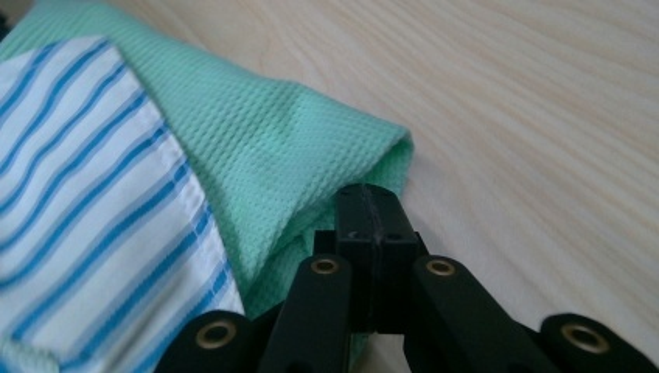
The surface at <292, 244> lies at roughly 9.4cm from the camera.
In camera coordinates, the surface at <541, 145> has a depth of 12.7cm.
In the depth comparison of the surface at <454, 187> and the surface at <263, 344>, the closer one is the surface at <263, 344>.
